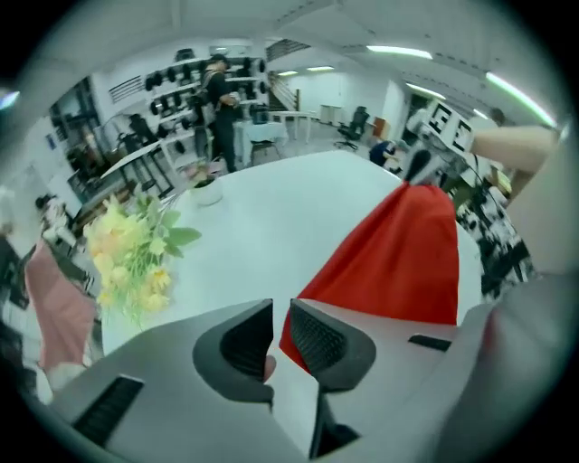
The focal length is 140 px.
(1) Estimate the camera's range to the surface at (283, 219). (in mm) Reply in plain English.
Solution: The surface at (283, 219) has a depth from the camera of 232 millimetres.
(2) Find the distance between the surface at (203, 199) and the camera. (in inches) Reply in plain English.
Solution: The surface at (203, 199) has a depth from the camera of 8.9 inches.
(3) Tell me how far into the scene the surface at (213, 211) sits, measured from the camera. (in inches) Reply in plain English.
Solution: In camera coordinates, the surface at (213, 211) has a depth of 9.3 inches.
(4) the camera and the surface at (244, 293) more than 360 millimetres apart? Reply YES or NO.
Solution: NO
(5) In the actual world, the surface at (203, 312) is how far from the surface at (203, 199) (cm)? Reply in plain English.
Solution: Straight-line distance, the surface at (203, 312) to the surface at (203, 199): 19.0 centimetres.
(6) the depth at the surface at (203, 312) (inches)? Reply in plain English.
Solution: From the viewpoint of this photo, the surface at (203, 312) is 5.1 inches away.
